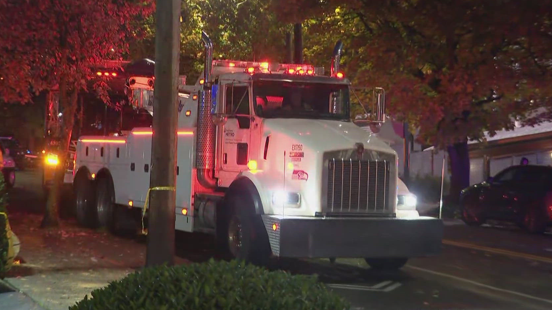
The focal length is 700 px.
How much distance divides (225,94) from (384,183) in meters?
2.84

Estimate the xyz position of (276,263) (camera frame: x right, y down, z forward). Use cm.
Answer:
(1, 168, 1076)

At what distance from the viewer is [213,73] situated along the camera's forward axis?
467 inches

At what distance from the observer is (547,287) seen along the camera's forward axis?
972cm

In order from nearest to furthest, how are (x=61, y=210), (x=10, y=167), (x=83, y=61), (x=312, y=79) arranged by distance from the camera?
(x=312, y=79)
(x=83, y=61)
(x=61, y=210)
(x=10, y=167)

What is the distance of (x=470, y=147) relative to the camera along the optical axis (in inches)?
1226

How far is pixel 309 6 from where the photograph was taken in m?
18.8

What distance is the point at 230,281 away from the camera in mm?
3873

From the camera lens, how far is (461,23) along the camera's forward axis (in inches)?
636

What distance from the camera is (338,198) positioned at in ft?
30.7

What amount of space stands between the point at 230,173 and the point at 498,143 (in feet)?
72.7

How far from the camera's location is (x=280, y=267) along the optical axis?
10.7 metres

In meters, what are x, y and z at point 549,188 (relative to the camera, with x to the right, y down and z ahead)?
(6.33, 0.77, 16.26)

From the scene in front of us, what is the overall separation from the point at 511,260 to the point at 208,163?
5608 mm

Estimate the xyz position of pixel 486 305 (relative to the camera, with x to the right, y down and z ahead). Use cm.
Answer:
(248, 178, 828)

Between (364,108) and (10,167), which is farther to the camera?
(10,167)

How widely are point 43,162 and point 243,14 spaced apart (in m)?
10.6

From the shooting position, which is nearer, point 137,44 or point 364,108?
point 364,108

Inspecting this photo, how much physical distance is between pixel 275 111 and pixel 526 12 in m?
7.18

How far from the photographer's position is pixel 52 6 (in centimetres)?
1226

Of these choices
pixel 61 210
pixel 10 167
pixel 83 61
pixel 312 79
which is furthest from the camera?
pixel 10 167

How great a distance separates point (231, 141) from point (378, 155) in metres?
2.39

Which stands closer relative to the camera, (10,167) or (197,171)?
(197,171)
